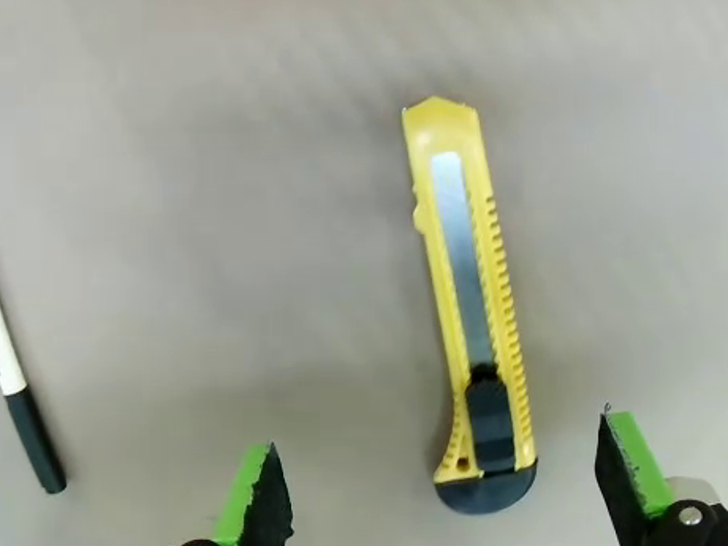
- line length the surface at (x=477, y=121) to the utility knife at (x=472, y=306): 2.3 inches
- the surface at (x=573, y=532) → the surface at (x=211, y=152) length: 7.9 inches
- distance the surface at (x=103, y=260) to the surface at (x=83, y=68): 2.7 inches
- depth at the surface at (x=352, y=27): 6.6 inches
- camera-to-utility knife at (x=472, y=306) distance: 7.0 inches
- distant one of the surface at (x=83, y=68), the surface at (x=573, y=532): the surface at (x=573, y=532)
